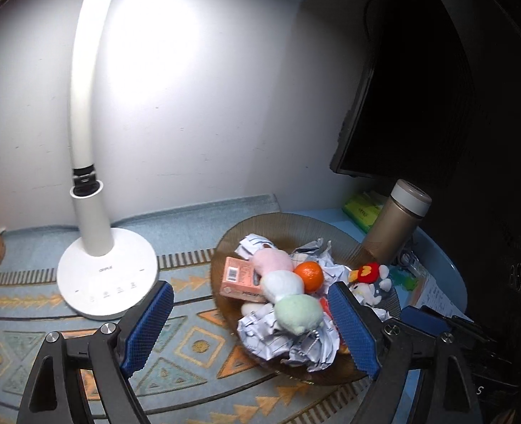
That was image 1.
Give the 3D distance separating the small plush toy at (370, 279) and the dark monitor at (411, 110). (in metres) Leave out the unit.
0.311
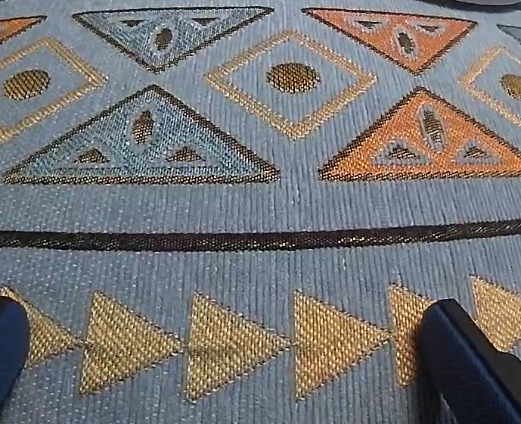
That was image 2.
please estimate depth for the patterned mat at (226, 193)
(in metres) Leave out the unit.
0.135
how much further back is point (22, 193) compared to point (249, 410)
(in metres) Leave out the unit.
0.025
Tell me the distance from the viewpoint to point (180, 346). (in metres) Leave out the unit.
0.111
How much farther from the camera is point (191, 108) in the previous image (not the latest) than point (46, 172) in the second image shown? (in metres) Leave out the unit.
0.145
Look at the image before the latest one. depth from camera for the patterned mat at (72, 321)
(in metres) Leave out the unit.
0.168
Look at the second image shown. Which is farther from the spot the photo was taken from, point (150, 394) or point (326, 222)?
point (326, 222)
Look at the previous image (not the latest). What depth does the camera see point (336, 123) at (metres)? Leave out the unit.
0.413
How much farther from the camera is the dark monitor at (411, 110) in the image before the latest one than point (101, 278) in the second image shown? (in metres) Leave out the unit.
0.185
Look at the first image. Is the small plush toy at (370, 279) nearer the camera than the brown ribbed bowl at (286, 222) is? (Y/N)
Y
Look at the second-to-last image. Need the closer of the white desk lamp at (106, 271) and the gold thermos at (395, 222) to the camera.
white desk lamp
